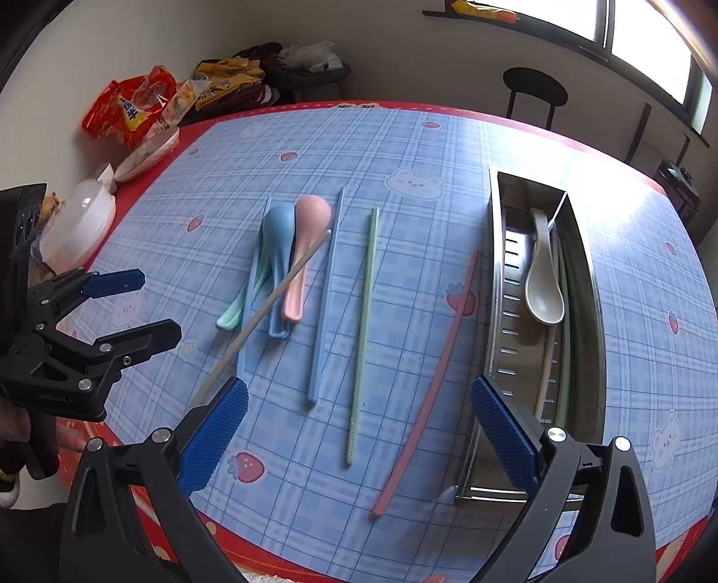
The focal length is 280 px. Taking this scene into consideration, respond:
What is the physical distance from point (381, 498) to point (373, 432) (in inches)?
1.87

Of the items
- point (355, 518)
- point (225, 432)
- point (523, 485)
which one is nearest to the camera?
point (523, 485)

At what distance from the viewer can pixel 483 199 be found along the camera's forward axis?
0.265 metres

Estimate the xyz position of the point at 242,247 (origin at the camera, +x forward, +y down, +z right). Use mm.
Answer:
(267, -53, -120)

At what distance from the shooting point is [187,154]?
43.5 cm

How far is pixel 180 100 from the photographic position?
1.766ft

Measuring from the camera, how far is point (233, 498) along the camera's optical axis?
0.484ft

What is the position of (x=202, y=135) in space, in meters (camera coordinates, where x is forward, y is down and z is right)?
(0.480, -0.375, -0.357)

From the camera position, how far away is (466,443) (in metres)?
0.155

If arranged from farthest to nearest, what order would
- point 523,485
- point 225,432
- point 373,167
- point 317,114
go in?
point 317,114, point 373,167, point 225,432, point 523,485

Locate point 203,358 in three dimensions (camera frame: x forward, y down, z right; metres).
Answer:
(0.208, 0.052, -0.133)

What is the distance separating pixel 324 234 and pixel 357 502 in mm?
220

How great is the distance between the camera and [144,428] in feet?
0.579

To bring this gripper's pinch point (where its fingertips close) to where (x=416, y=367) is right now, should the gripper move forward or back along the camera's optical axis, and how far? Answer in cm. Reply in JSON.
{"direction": "forward", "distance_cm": 5.8}

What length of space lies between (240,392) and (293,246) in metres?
0.162

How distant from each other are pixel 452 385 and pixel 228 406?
14.5cm

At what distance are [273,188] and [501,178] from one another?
263 mm

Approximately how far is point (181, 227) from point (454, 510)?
1.368 feet

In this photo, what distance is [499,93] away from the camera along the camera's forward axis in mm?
778

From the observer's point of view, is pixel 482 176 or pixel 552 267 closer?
pixel 552 267

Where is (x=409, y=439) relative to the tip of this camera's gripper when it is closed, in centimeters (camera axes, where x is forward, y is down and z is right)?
(3.3, 5.6, 3.3)

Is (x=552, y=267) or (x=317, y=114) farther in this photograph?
(x=317, y=114)

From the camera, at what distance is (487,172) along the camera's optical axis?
0.290 m

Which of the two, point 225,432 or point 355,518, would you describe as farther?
point 355,518

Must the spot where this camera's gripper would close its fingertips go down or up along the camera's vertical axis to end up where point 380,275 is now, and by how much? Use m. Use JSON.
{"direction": "up", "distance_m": 0.056}

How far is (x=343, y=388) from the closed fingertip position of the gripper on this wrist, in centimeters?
6.3

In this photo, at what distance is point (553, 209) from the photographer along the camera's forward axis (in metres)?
0.231
